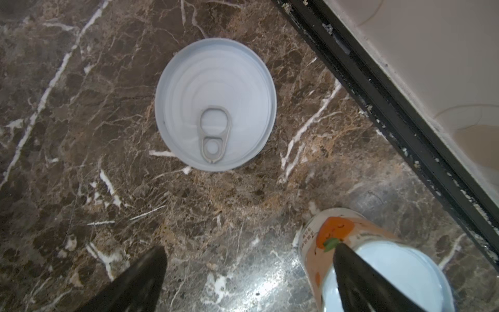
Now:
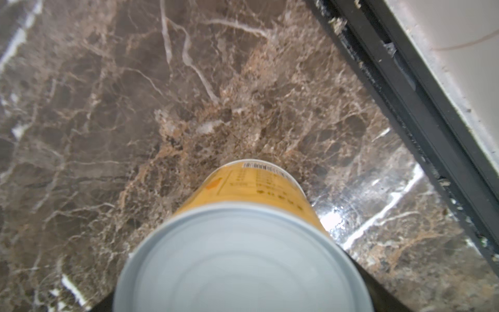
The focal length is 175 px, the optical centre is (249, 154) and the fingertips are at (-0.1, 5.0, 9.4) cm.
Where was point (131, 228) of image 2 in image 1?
[152, 131]
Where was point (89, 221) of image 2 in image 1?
[124, 127]
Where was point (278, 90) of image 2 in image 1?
[248, 37]
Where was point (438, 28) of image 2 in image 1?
[354, 11]
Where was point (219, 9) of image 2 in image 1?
out of view
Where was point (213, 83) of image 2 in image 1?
[209, 34]
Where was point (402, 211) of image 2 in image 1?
[331, 111]
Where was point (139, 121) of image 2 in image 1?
[163, 59]
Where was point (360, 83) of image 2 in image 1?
[296, 32]
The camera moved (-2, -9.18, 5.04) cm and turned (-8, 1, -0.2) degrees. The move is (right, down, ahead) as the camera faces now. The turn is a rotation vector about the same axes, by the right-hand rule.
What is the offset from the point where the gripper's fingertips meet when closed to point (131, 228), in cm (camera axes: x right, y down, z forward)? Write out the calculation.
Same point in image 1: (152, 131)
Lens distortion: small
With the camera's turn undone = (152, 131) rotated by (8, -1, 0.2) degrees = (145, 105)
Parallax in y = 105 - 228 = -123 px
Pixels from centre = 105 - 154 = -49 px
Depth = (focal length × move down - pixels from centre × move ahead) / parallax = (175 × (-9.18) - (-49) × 5.04) / (-123) = (-1606.5 - (-246.96)) / (-123) = -1359.54 / (-123) = 11.1 cm
Right of the camera ≈ -7.5 cm
Down from the camera ≈ 4.4 cm
From the fingertips = (right, down, depth) - fingertips = (-7.5, 4.4, 11.1) - (-0.1, 5.0, 9.4) = (-7.4, -0.6, 1.7) cm
Between the fingers? no
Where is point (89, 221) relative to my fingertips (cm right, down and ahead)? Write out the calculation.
Same point in image 1: (124, 127)
Lens distortion: small
With the camera's turn undone = (124, 127) rotated by (8, -1, 0.2) degrees = (115, 100)
Parallax in y = 100 - 221 = -121 px
Pixels from centre = 100 - 154 = -54 px
Depth = (focal length × move down - pixels from centre × move ahead) / parallax = (175 × (-9.18) - (-54) × 5.04) / (-121) = (-1606.5 - (-272.16)) / (-121) = -1334.34 / (-121) = 11.0 cm
Right of the camera ≈ -10.1 cm
Down from the camera ≈ 4.0 cm
From the fingertips = (right, down, depth) - fingertips = (-10.1, 4.0, 11.0) - (-0.1, 5.0, 9.4) = (-10.0, -1.0, 1.6) cm
Between the fingers? no
